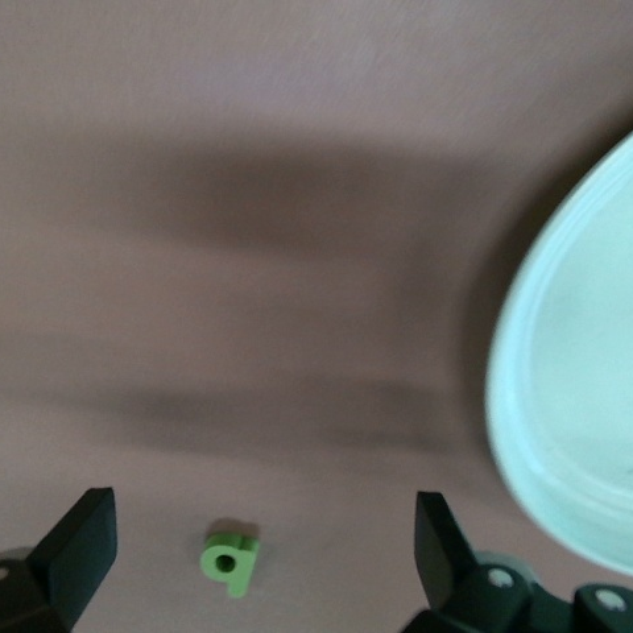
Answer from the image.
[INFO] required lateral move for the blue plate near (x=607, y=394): Right
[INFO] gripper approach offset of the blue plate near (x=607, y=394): 3.0 centimeters
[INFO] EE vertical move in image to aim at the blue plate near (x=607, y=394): Up
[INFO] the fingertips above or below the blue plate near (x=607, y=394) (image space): Below
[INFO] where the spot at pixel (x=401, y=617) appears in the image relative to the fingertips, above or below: Below
